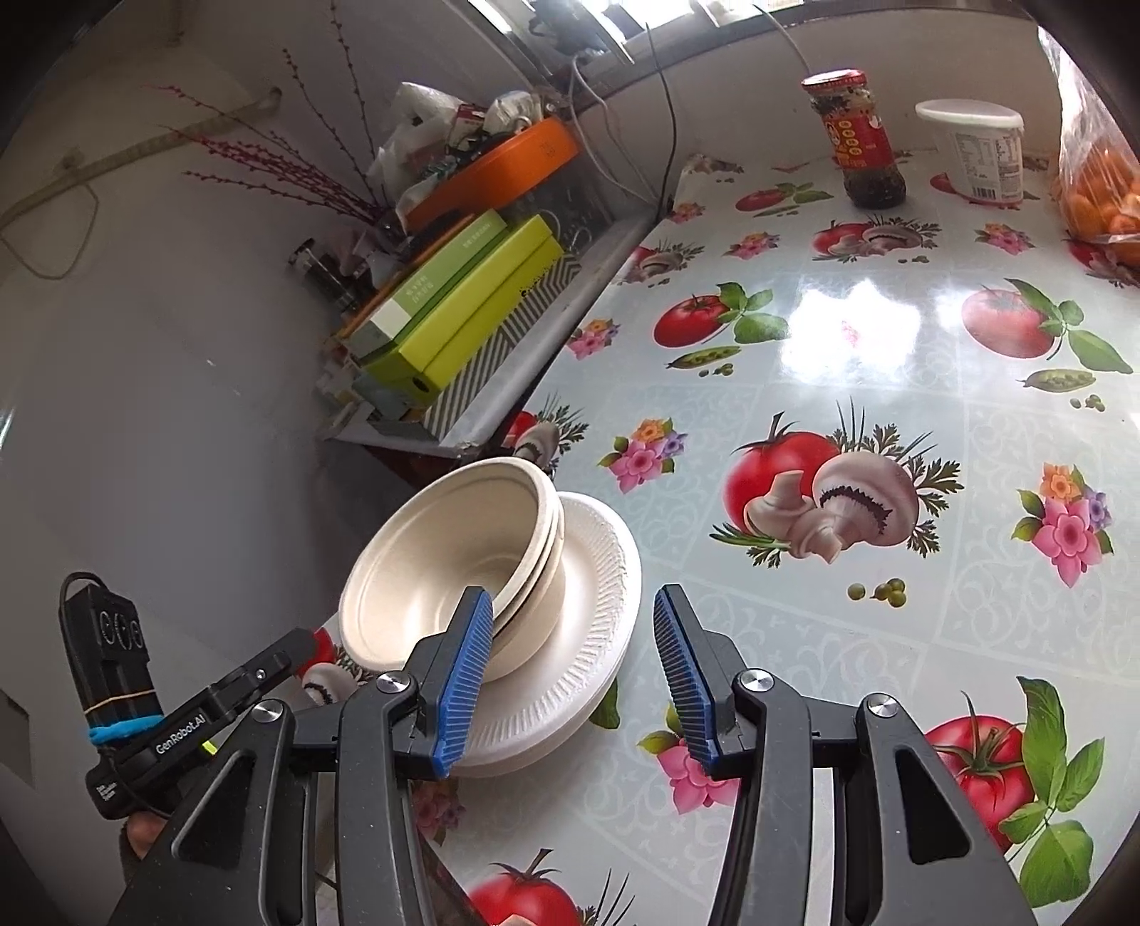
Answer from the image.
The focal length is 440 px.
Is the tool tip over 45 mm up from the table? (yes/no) Yes
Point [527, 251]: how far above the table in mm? 72 mm
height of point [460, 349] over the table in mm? 50 mm
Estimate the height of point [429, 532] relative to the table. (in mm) 57 mm
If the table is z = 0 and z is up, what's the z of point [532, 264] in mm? 54 mm
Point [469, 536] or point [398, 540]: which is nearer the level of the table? Point [469, 536]
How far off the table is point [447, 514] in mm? 57 mm
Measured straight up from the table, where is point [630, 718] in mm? 0 mm
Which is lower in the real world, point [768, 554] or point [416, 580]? Point [768, 554]
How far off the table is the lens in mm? 180 mm
